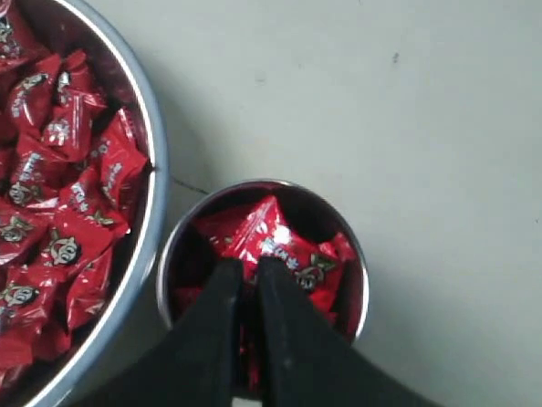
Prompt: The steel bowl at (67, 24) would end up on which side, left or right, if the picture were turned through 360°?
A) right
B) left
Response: B)

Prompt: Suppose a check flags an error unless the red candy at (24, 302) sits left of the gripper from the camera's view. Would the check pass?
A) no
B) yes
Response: B)

